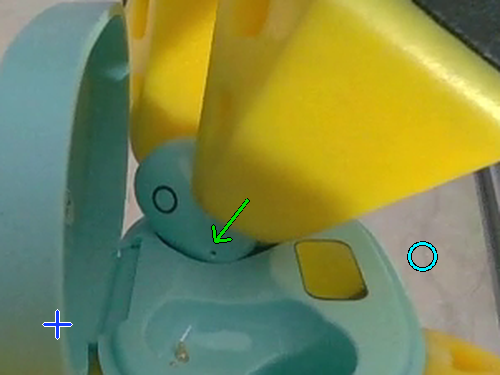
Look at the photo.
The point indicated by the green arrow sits 3.6 inches from the camera.
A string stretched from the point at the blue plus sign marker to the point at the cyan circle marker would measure 15.9 inches.
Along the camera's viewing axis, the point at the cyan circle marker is 17.4 inches out.
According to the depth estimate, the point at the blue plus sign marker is 2.4 inches from the camera.
